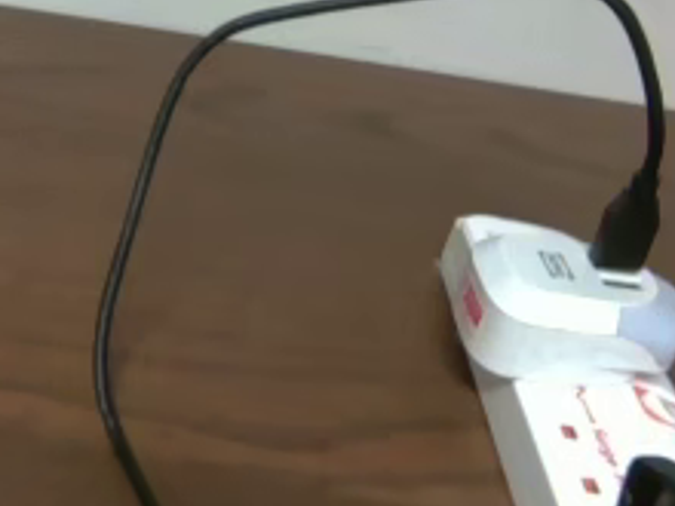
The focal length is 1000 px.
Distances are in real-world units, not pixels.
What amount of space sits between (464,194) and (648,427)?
0.582 feet

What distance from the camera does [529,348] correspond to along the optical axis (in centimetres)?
36.6

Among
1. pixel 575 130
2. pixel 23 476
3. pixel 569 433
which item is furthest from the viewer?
pixel 575 130

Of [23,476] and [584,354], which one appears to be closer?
[23,476]

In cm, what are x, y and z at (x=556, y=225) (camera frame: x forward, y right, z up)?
(50.1, 9.7, 1.4)

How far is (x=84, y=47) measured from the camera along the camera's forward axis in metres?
0.556

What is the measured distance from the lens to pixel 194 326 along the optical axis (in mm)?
378

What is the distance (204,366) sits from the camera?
1.187ft

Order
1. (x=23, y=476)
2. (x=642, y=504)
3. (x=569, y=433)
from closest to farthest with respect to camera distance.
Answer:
(x=642, y=504), (x=23, y=476), (x=569, y=433)

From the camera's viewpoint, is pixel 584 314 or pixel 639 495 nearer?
pixel 639 495

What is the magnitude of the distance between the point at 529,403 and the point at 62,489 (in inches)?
6.15

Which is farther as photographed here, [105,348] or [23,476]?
[105,348]

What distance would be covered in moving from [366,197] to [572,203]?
104mm

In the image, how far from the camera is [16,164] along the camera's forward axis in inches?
17.34

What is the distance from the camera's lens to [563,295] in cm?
36.8

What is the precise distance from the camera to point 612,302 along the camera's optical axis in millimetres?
370

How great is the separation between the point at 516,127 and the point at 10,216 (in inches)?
11.68

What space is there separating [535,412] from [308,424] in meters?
0.073

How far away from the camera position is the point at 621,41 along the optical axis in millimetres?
640

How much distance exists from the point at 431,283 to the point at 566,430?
106mm

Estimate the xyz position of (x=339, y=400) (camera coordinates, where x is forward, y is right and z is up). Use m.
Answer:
(0.365, -0.002, -0.052)

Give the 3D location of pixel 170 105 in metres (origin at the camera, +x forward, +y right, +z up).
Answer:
(0.500, -0.085, 0.075)

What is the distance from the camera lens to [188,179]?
1.514 ft
